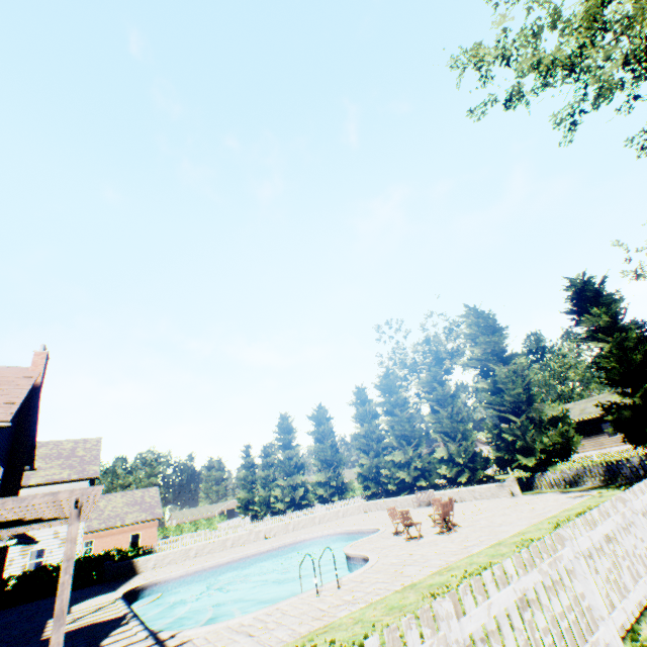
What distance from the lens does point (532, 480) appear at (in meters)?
21.0

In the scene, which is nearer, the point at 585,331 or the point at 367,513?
the point at 585,331

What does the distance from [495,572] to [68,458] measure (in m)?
36.8

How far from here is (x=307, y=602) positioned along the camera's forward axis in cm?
819

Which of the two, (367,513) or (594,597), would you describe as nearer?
(594,597)

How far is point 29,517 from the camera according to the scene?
734 cm

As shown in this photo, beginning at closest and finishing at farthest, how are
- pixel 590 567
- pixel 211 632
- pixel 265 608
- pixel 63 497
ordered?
pixel 590 567, pixel 63 497, pixel 211 632, pixel 265 608

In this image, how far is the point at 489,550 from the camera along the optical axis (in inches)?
379

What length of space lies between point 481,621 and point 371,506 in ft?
97.5

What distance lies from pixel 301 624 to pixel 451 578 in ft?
12.3

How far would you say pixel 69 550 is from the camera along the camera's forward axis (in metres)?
5.18

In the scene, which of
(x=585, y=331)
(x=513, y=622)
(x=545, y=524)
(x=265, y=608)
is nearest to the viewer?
(x=513, y=622)

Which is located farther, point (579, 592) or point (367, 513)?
point (367, 513)

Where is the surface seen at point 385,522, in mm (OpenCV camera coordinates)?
(3862, 12339, 20094)

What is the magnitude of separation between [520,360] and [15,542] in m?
28.8

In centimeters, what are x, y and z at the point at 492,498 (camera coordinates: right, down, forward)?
(1077, 1116, 2058)

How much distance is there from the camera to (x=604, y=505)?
5336mm

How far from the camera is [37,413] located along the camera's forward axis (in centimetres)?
1895

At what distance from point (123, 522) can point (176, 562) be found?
28855 millimetres

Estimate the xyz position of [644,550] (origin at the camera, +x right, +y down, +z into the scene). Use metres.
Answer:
(5.35, 3.78, 5.39)

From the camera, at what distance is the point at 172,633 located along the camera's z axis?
307 inches

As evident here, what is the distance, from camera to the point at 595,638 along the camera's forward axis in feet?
12.2

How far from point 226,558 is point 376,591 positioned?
14.4m
